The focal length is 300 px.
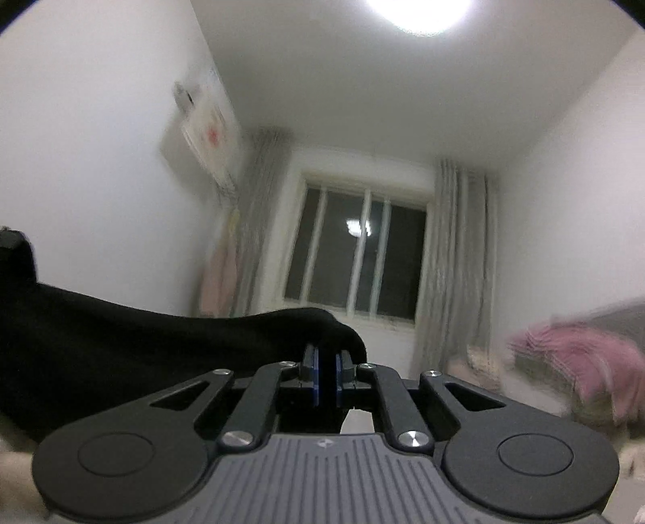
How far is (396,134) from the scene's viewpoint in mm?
2401

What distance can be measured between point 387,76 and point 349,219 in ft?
4.940

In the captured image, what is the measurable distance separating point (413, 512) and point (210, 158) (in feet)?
7.251

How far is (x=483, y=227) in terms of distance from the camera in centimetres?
263.5

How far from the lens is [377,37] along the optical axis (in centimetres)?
140.0

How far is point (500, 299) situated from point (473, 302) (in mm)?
269

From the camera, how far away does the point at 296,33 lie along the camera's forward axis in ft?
4.740

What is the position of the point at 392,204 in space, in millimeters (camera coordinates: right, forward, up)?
(698, 2997, 775)

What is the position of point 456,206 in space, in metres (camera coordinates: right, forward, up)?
(1.286, 2.671, 0.714)

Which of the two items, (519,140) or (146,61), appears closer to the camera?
(146,61)

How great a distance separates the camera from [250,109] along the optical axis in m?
2.332

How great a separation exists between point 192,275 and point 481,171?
9.627ft

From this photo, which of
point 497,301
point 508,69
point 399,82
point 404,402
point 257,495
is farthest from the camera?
point 497,301

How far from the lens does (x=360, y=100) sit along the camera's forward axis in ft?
6.730

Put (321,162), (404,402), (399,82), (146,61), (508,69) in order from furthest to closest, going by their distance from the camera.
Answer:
(321,162), (399,82), (508,69), (146,61), (404,402)

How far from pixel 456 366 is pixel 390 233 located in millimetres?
1444

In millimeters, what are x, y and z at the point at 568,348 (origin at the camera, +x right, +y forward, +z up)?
(902, 815, -256)

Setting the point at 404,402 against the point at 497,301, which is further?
the point at 497,301

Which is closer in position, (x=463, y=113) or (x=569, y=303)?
(x=569, y=303)

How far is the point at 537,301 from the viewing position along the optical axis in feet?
6.148

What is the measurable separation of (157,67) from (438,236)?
2.611 meters

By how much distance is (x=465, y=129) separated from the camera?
2.095 metres

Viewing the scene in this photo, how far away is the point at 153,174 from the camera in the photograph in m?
1.569
